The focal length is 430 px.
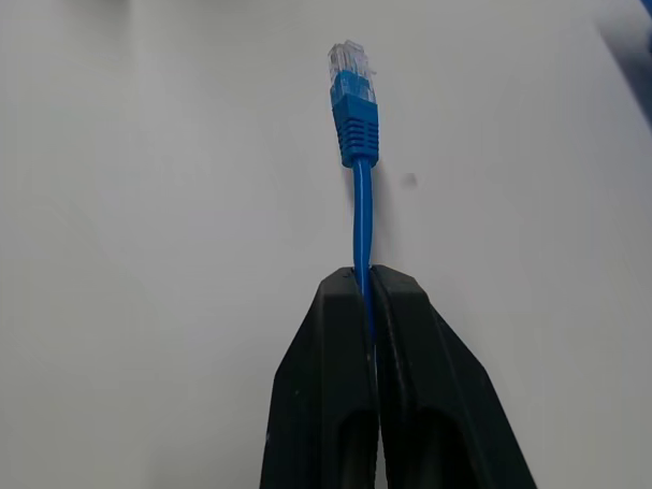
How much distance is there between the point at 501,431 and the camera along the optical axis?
0.195ft

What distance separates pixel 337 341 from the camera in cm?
6.8

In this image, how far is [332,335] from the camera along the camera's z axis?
6.9cm

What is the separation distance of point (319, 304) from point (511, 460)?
0.125 ft

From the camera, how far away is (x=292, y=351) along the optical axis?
0.07 metres

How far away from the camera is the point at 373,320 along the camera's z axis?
8.4 centimetres

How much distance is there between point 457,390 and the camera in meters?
0.06

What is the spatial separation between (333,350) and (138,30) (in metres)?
0.17

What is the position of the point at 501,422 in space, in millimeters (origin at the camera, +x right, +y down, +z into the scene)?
(25, 26, 61)

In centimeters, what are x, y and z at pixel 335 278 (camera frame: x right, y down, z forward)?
(0.2, 0.7, 8.8)

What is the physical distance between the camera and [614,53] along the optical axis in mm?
207

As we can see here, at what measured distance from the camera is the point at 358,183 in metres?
0.11

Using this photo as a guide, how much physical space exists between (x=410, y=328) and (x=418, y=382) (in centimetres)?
1.1
